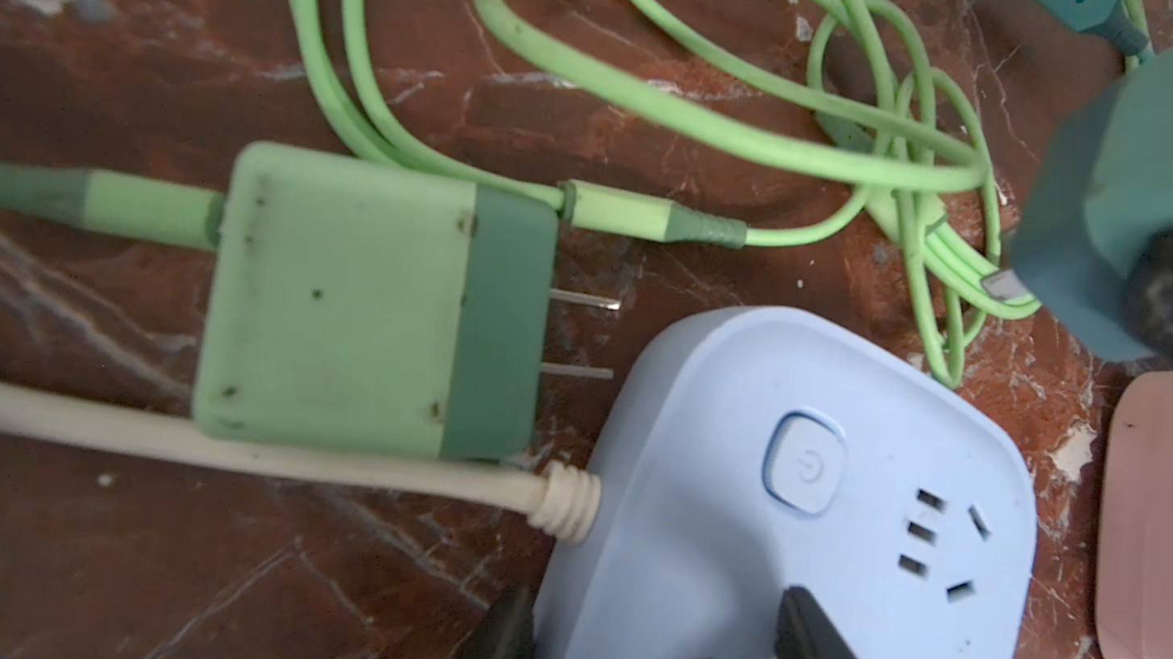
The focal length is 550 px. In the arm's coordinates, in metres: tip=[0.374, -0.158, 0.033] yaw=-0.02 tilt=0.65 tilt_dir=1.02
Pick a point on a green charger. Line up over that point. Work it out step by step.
Green charger: pixel (381, 289)
Where the gripper would land: (652, 624)
Gap right in the picture ≈ -0.043 m
Gap up in the picture ≈ 0.053 m
Picture right, in the arm's axes = (cos(yaw), sin(yaw)) = (cos(-0.02), sin(-0.02)) = (1.000, -0.020)
Picture up, in the arm's axes = (-sin(yaw), cos(yaw)) = (0.020, 1.000)
Move = gap right * picture right + gap up * picture up = -0.043 * (1.000, -0.020) + 0.053 * (0.020, 1.000) = (-0.042, 0.054) m
Target = tip + move = (0.374, -0.158) + (-0.042, 0.054) = (0.332, -0.104) m
Distance to move = sqrt((-0.042)^2 + 0.054^2) = 0.068 m
Lined up already (within 0.02 m)? 0.068 >= 0.02, so no
